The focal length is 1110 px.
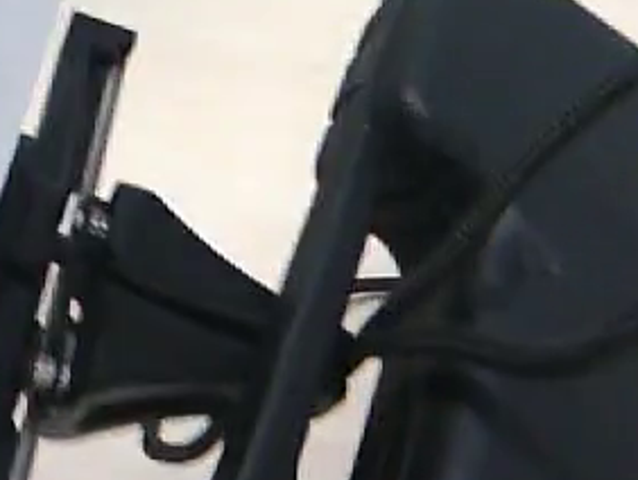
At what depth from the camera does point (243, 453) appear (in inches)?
10.31

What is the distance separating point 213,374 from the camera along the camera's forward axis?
0.284 metres

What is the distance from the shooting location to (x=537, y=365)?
274 mm

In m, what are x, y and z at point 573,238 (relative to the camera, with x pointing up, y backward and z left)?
(0.000, -0.300, -0.068)

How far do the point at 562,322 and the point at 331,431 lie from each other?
0.198 meters

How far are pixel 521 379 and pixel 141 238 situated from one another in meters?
0.102

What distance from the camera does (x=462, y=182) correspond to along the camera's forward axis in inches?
11.66

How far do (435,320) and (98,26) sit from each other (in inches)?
4.97

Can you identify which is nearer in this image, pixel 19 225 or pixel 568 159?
pixel 19 225

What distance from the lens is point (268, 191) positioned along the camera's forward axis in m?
0.583

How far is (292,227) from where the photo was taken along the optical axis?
55.8 cm

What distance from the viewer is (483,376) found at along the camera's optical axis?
11.04 inches

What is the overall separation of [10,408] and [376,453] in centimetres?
9.2

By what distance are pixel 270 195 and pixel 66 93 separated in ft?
0.947

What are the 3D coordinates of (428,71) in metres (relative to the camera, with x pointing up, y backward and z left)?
(0.045, -0.297, -0.029)

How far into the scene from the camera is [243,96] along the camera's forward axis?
2.114 ft

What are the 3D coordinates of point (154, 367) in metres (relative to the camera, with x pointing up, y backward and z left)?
(-0.032, -0.277, 0.041)

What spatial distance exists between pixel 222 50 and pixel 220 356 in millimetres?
423

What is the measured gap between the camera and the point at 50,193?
278 millimetres
